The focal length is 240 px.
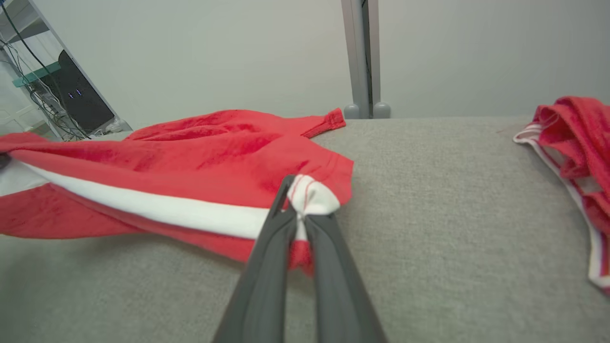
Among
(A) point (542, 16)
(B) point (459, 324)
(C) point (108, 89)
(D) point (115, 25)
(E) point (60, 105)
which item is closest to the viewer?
(B) point (459, 324)

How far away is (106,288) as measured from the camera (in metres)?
0.170

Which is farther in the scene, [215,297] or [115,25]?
[115,25]

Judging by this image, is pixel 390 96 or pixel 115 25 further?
pixel 115 25

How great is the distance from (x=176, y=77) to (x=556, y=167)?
33.30 inches

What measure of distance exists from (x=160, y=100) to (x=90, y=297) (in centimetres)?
80.3

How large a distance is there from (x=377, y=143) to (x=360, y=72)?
13.62 inches

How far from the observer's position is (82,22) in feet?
2.257

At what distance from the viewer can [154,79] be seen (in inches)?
29.71

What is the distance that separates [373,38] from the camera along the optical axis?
469 mm

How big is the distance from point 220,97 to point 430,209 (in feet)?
2.262

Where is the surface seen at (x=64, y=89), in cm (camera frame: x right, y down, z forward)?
(-149.3, -48.6, 138.8)

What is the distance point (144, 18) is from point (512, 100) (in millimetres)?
901

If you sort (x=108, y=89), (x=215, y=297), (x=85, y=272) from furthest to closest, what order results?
1. (x=108, y=89)
2. (x=85, y=272)
3. (x=215, y=297)

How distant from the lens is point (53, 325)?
15.6cm

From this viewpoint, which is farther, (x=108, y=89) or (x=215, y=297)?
(x=108, y=89)

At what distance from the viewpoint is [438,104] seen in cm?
50.9

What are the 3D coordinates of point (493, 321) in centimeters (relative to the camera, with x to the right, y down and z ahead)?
(9.0, 7.4, 10.6)

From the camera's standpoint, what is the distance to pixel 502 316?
10.6cm

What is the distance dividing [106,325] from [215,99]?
2.195 feet

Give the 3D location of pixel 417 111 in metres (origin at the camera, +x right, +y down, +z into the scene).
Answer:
(0.262, -0.131, 0.537)

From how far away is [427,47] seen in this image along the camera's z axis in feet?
1.465

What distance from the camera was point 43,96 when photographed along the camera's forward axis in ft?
4.536
